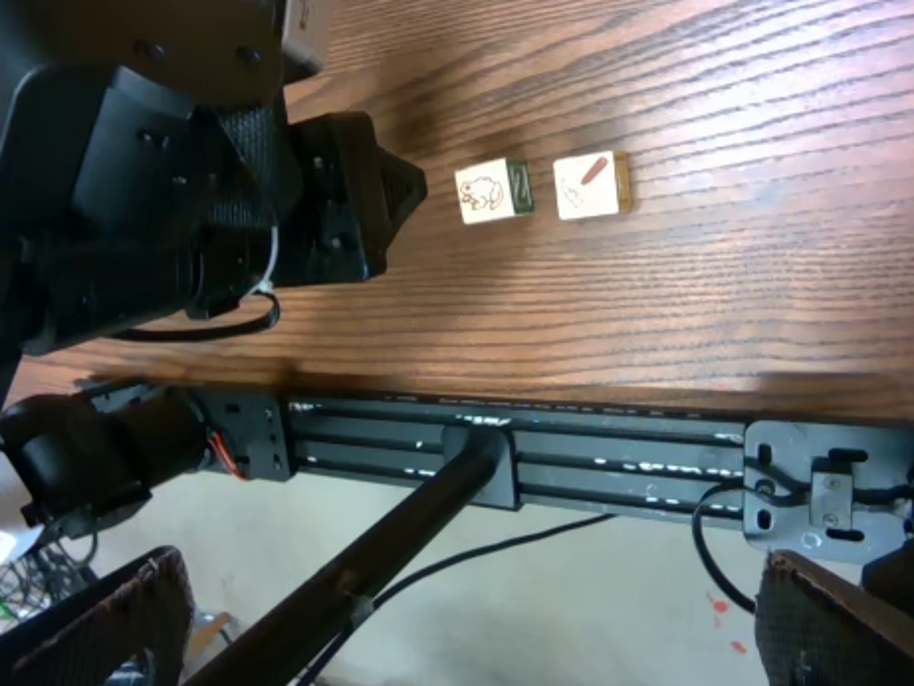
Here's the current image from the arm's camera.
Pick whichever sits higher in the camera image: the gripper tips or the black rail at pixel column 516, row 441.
The black rail at pixel column 516, row 441.

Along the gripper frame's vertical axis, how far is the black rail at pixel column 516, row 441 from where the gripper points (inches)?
5.4 inches down.

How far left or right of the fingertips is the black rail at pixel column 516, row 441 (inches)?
1.0 inches to the right.

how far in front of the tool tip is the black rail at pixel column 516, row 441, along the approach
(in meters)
Approximately 0.253 meters.

